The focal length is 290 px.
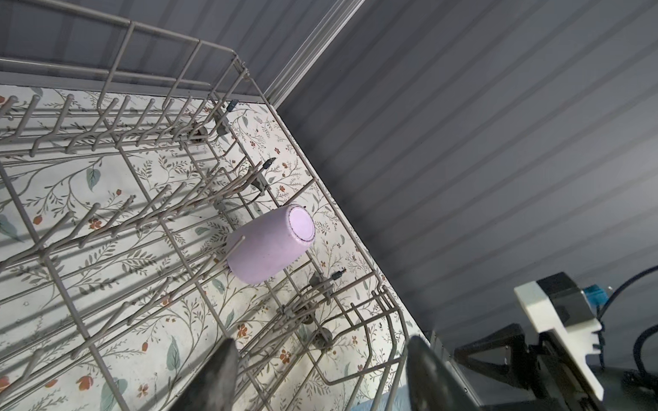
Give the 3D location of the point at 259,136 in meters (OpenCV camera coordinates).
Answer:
(-0.160, -0.151, 0.655)

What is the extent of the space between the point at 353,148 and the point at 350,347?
43.5 centimetres

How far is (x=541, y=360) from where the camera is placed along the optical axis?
11.68 inches

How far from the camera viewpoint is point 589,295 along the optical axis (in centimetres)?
26.0

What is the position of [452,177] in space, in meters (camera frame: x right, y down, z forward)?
(0.279, -0.060, 0.658)

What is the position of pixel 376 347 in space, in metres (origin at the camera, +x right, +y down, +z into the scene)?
(0.091, 0.255, 0.575)

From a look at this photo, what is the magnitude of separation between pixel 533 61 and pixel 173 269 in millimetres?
695

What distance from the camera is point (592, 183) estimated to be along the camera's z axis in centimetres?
55.2

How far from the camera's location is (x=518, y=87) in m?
0.563

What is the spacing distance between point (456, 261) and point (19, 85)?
0.816m

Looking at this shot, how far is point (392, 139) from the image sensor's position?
695mm

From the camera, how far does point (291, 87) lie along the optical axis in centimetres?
77.7

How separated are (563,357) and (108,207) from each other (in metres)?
0.506

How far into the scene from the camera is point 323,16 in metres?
0.665

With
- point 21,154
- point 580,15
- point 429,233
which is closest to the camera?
point 21,154

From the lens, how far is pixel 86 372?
26.4cm

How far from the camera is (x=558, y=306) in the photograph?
25.4 cm

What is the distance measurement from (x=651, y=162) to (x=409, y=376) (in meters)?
0.687

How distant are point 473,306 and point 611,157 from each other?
39.0 cm

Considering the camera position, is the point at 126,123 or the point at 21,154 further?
the point at 126,123

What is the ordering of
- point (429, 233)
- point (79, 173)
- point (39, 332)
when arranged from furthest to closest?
1. point (429, 233)
2. point (79, 173)
3. point (39, 332)

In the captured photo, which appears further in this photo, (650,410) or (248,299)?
(248,299)

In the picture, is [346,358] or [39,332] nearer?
[39,332]
